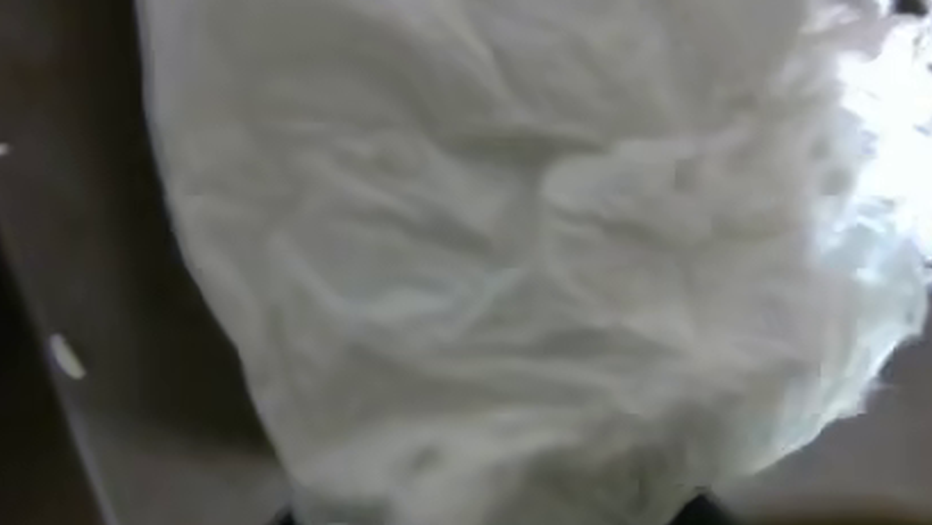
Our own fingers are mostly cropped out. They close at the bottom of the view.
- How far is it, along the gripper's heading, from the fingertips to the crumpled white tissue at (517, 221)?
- 6 millimeters.
